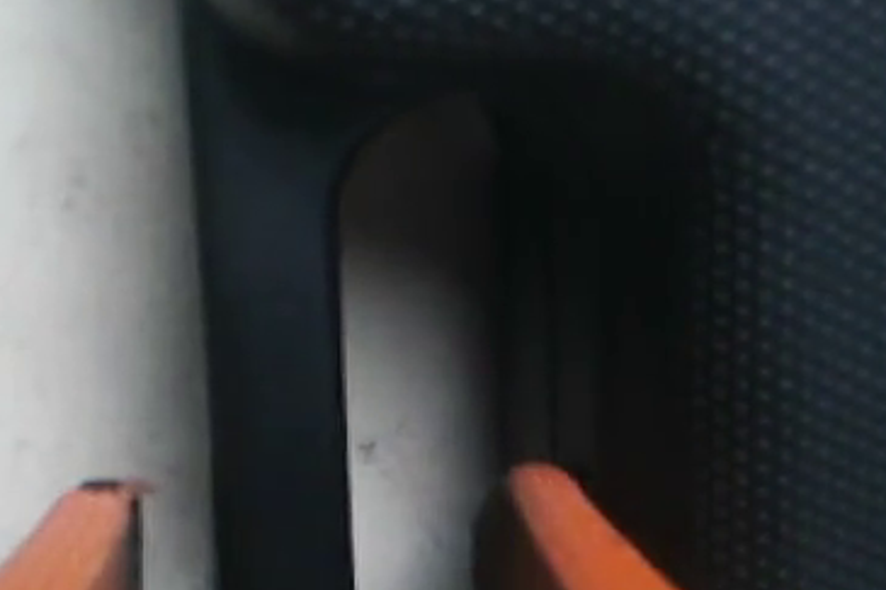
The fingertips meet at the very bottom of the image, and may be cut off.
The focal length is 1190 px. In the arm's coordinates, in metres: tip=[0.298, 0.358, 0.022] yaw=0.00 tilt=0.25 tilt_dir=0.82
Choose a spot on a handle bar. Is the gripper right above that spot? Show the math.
Handle bar: pixel (273, 321)
Where the gripper would land: (324, 559)
Offset right in the image ~ -0.006 m
Offset up in the image ~ 0.024 m
Image right, in the arm's axes = (cos(yaw), sin(yaw)) = (cos(0.00), sin(0.00)) = (1.000, 0.000)
Image up, in the arm's axes = (-sin(yaw), cos(yaw)) = (0.000, 1.000)
Move = offset right * image right + offset up * image up = -0.006 * (1.000, 0.000) + 0.024 * (0.000, 1.000) = (-0.006, 0.024) m
Target = tip + move = (0.298, 0.358) + (-0.006, 0.024) = (0.292, 0.382) m
Distance to move = sqrt((-0.006)**2 + 0.024**2) = 0.025 m
Lined up (within 0.02 m)? 0.025 >= 0.02, so no
